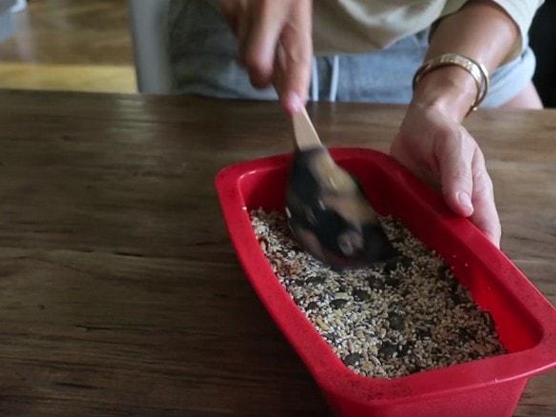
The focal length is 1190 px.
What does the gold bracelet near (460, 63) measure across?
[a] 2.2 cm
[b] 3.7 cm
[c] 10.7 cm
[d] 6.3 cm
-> [d] 6.3 cm
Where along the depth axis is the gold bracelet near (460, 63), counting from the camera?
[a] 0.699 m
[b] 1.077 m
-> [b] 1.077 m
